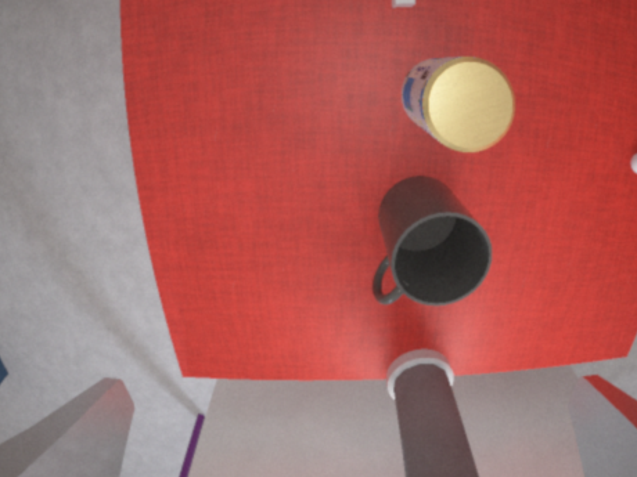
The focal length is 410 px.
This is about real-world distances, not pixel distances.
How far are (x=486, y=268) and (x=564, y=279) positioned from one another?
0.212 meters

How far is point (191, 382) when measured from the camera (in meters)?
1.712

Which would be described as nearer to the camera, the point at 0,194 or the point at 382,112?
the point at 382,112

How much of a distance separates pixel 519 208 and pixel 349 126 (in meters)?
0.210

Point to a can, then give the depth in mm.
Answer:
(460, 101), 276 mm

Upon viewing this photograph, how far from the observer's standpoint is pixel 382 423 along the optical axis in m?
0.623

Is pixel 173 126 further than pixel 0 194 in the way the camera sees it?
No

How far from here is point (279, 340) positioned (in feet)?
1.653

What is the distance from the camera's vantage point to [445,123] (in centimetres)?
28.4

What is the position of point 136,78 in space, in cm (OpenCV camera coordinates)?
(-19.1, -16.8, 37.9)

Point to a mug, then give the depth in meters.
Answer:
[432,248], 0.439 meters

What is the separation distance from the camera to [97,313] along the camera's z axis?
1.581m

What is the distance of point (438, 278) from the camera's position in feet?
1.254

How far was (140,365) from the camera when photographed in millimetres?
1689

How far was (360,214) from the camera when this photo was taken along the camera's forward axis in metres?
0.433

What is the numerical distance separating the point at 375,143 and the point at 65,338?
1857 millimetres

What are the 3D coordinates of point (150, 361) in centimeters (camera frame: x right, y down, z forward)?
(-76.0, 53.6, 167.4)

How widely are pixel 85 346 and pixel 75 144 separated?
0.937m
